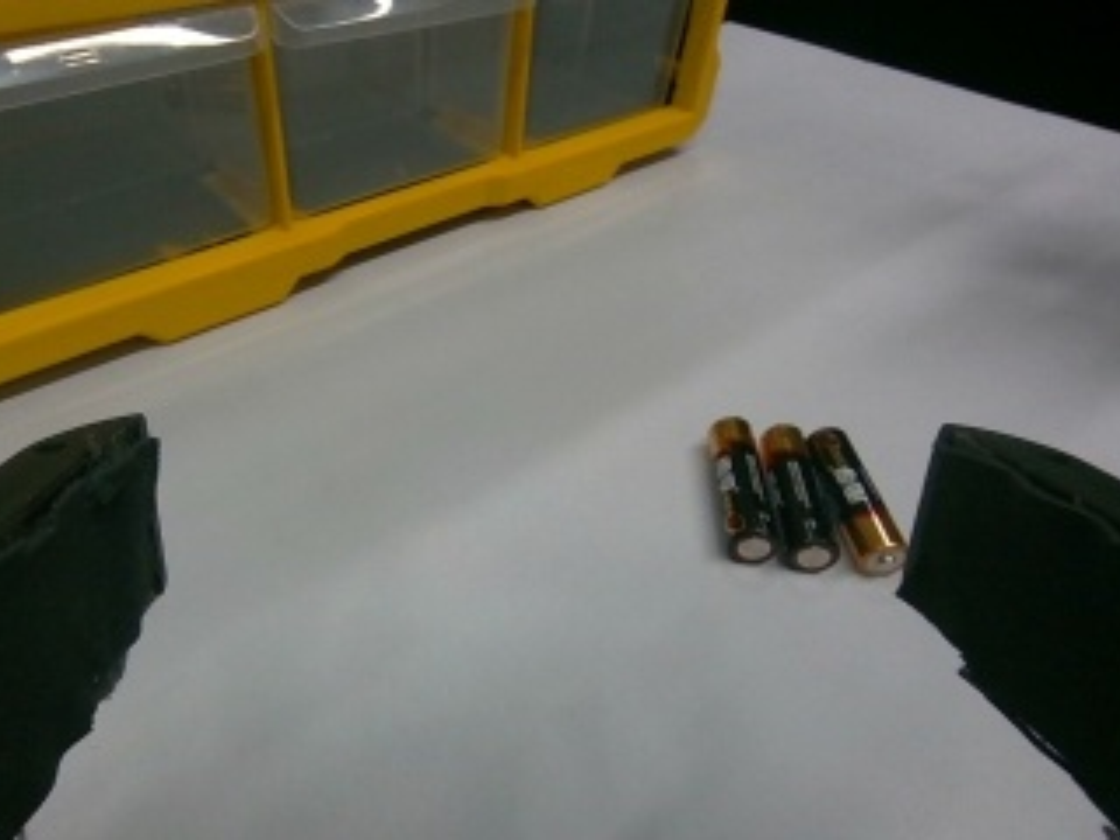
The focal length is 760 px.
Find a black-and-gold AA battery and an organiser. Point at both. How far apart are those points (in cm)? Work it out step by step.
Black-and-gold AA battery: pixel (873, 533), depth ≈ 21.0 cm
Organiser: pixel (71, 176), depth ≈ 24.2 cm
Offset in the image plane ≈ 26.3 cm
Depth offset = 24.2 - 21.0 = 3.2 cm
Straight-line distance = sqrt(offset in the image plane^2 + depth offset^2) = sqrt(26.3^2 + 3.2^2) = 26.5 cm
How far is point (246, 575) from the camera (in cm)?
20.7
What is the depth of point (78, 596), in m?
0.074
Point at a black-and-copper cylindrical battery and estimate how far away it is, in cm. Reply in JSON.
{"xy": [810, 537], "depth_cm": 20.9}
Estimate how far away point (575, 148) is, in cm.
37.2
